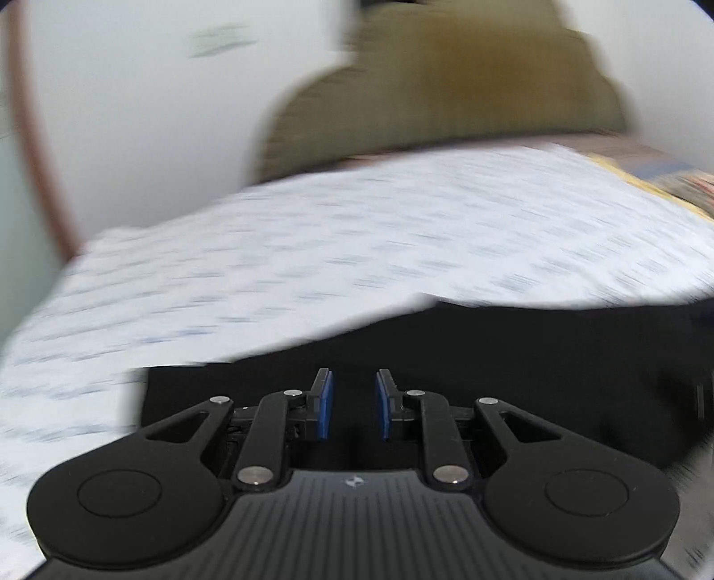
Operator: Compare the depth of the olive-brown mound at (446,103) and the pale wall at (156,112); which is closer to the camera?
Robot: pale wall
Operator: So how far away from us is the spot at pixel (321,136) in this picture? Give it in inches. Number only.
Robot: 38.6
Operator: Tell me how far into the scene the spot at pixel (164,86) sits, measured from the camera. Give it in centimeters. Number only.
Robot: 78.1
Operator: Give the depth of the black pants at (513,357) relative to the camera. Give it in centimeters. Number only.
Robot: 24.4
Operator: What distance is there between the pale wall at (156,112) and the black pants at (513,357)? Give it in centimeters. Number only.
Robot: 115.1
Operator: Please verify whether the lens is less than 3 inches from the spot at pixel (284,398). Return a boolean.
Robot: false
